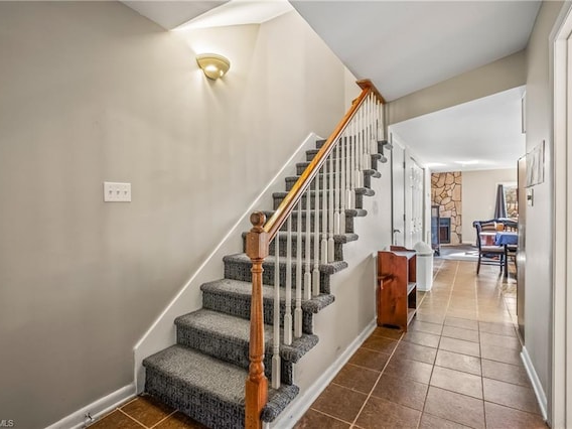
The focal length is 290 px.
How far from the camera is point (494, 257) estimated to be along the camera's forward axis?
628cm

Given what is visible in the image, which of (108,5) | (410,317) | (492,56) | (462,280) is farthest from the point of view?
(462,280)

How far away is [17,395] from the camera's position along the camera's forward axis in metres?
1.44

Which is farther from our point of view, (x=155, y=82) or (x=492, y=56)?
(x=492, y=56)

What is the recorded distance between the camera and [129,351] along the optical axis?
188 centimetres

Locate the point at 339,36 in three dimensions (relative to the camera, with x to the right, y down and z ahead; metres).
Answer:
(0.40, -1.33, 2.17)

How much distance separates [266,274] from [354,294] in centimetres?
81

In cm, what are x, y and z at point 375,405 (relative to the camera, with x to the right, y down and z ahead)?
(54, 116, 175)

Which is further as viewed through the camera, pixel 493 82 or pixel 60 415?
pixel 493 82

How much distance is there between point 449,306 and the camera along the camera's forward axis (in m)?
3.53

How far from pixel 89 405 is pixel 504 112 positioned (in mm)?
4224

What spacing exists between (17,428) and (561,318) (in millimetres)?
2768

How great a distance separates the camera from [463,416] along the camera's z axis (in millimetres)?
1633

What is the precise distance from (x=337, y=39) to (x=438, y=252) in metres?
6.81

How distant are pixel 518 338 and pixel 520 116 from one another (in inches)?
89.8

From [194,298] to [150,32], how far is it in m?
1.92

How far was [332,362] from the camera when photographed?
6.92 feet

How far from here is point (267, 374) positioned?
1680mm

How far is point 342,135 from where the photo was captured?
250 cm

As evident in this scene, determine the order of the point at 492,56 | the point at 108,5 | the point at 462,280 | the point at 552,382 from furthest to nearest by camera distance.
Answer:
the point at 462,280, the point at 492,56, the point at 108,5, the point at 552,382

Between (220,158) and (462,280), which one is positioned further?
(462,280)

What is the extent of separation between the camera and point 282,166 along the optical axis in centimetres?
330

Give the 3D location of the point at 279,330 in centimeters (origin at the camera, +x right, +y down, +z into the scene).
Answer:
(-4, 67, 168)
